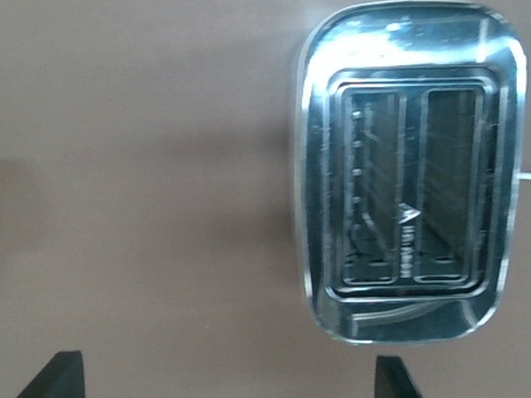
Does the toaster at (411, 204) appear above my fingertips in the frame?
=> Yes.
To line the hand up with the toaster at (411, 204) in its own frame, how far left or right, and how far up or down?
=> 0.115 metres right / 0.025 metres up.
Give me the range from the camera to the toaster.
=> 0.352 metres.
